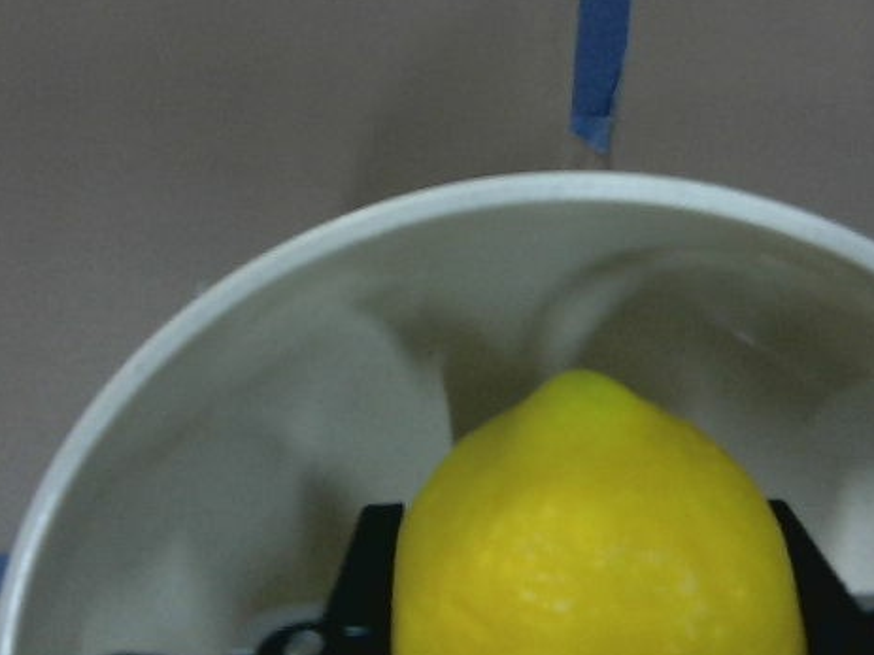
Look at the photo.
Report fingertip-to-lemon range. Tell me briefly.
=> The fingertips are 5.4 centimetres from the lemon.
